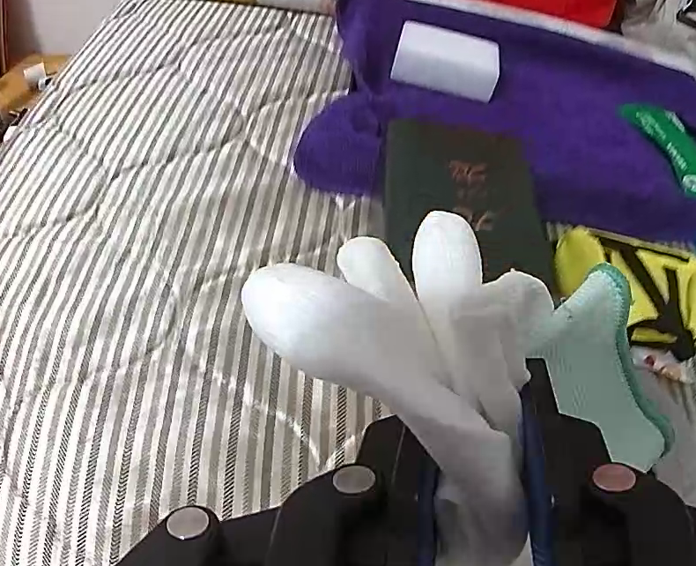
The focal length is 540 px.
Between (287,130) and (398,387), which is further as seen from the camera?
(287,130)

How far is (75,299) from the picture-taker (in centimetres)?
26.4

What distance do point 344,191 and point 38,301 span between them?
19.1 centimetres

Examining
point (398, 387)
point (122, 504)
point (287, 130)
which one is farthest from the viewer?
point (287, 130)

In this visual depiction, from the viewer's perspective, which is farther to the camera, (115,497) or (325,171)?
(325,171)

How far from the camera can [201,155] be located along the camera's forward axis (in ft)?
1.10

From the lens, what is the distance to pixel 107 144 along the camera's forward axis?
0.33 meters

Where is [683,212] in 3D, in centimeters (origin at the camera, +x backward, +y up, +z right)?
(-31.4, 4.6, 22.5)

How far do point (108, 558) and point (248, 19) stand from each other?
423mm

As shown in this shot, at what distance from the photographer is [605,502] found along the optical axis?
0.216ft

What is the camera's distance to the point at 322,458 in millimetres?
233

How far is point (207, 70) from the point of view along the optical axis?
0.39m

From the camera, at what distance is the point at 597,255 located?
0.27m

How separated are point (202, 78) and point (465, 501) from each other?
372mm

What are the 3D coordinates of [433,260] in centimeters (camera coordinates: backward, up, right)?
(-13.1, 0.5, 2.1)

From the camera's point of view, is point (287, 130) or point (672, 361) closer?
point (672, 361)

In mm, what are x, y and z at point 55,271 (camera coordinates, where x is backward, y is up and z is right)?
(-271, 2, -166)

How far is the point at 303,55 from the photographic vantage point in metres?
0.41

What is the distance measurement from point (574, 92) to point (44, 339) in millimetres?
445

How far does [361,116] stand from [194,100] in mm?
134

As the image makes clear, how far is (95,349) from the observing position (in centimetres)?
25.0

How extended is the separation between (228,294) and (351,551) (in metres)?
0.22

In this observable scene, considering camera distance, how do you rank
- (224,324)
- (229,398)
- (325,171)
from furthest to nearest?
1. (325,171)
2. (224,324)
3. (229,398)
